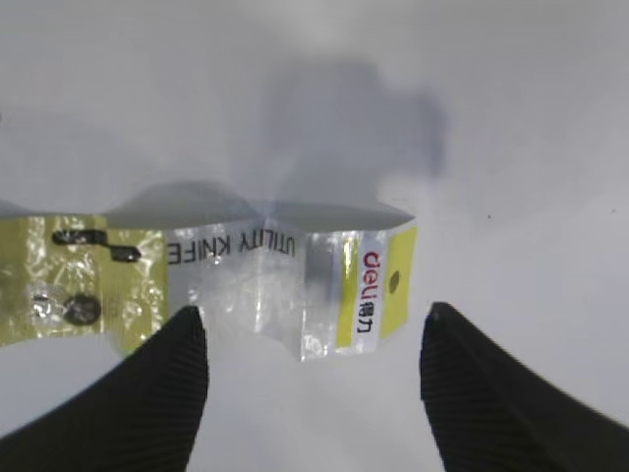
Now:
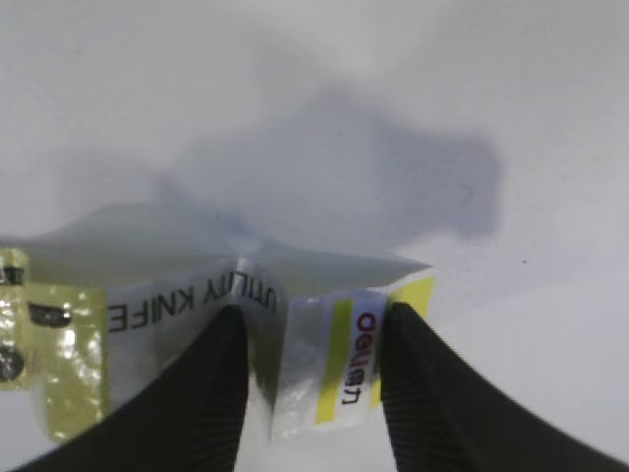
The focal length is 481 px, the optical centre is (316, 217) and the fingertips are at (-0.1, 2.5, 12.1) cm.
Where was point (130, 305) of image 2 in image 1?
[182, 244]
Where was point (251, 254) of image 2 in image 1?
[272, 213]
